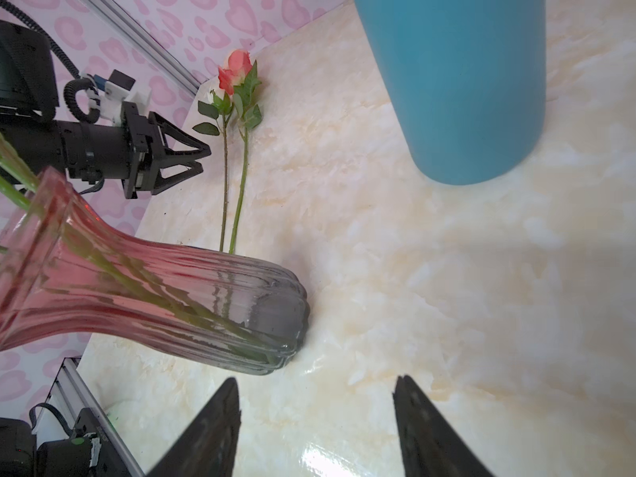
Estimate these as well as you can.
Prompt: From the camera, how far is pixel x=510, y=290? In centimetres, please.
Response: Its depth is about 18.8 centimetres.

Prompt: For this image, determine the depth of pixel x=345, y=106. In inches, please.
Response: Around 14.0 inches.

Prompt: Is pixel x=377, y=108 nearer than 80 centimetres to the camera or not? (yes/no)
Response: Yes

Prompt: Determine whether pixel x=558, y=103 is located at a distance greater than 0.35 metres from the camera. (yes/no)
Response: No

